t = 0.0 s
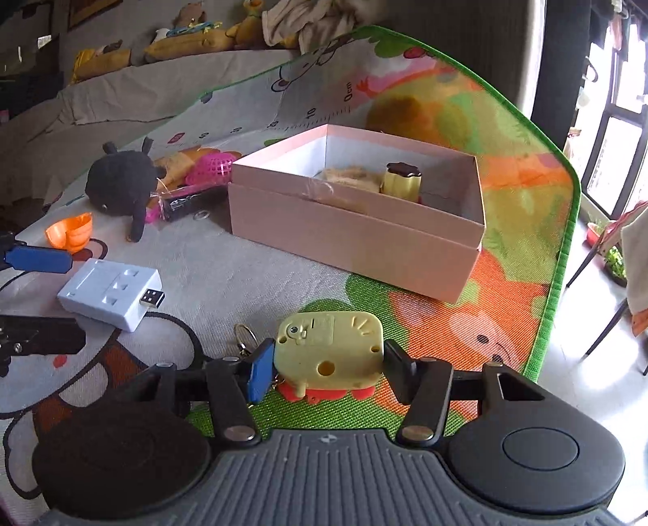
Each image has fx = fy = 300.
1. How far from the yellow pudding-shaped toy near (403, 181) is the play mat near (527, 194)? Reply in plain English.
The 3D distance between the play mat near (527, 194) and the yellow pudding-shaped toy near (403, 181) comes to 17.3 centimetres.
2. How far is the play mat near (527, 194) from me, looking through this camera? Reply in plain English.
The image puts the play mat near (527, 194) at a depth of 31.4 centimetres.
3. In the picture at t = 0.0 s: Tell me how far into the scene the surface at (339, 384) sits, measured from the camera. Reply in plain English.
The surface at (339, 384) has a depth from the camera of 12.6 centimetres.
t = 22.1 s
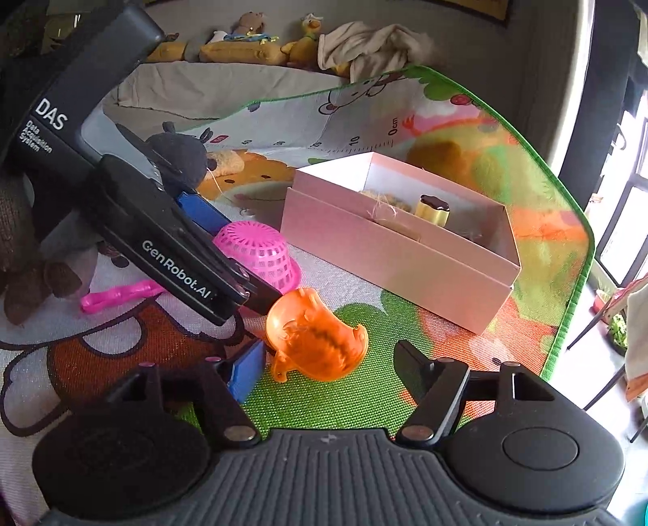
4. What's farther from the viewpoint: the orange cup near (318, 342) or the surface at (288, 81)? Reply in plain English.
Of the pair the orange cup near (318, 342) and the surface at (288, 81), the one farther out is the surface at (288, 81).
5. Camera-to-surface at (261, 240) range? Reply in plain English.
The depth of the surface at (261, 240) is 19.5 centimetres.
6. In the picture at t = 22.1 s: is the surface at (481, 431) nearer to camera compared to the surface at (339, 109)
Yes.
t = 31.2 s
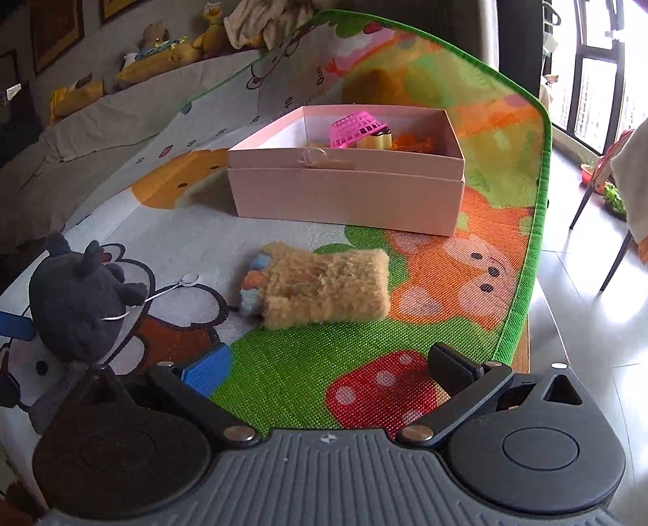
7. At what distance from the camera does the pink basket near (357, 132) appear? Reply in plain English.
Looking through the camera, the pink basket near (357, 132) is about 31.9 centimetres away.
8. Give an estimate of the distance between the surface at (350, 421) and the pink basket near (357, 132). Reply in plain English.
The estimated distance from the pink basket near (357, 132) to the surface at (350, 421) is 29.9 centimetres.
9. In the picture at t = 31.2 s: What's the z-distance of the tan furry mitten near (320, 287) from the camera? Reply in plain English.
The estimated depth of the tan furry mitten near (320, 287) from the camera is 16.6 centimetres.
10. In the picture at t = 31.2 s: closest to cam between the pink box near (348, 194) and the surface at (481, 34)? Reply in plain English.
Comparing the pink box near (348, 194) with the surface at (481, 34), the nearer to the camera is the pink box near (348, 194).
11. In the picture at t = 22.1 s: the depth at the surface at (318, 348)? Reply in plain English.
Looking through the camera, the surface at (318, 348) is about 13.4 centimetres away.
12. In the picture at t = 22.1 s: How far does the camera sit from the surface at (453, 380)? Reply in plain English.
The estimated depth of the surface at (453, 380) from the camera is 8.0 centimetres.
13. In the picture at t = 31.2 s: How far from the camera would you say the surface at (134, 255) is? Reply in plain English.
Seen from the camera, the surface at (134, 255) lies at a depth of 25.0 centimetres.
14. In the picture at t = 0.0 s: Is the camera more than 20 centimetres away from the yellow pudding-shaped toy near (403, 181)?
Yes.
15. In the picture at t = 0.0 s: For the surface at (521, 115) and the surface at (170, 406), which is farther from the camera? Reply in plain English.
Comparing the surface at (521, 115) with the surface at (170, 406), the object at greater depth is the surface at (521, 115).
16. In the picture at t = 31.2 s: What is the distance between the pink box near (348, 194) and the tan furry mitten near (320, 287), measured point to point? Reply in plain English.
As the crow flies, the pink box near (348, 194) to the tan furry mitten near (320, 287) is 9.9 centimetres.
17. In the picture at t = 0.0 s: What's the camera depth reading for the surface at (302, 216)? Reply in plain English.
From the lens, the surface at (302, 216) is about 21.9 centimetres away.
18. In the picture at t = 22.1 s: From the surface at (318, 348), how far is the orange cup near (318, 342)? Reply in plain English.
The vector from the surface at (318, 348) to the orange cup near (318, 342) has a length of 0.3 centimetres.
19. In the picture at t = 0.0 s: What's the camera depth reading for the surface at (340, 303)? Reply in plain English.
The estimated depth of the surface at (340, 303) from the camera is 21.0 centimetres.
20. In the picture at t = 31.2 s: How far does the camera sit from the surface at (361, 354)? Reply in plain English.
The distance between the lens and the surface at (361, 354) is 15.9 centimetres.
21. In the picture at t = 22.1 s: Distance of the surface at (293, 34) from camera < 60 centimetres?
No.
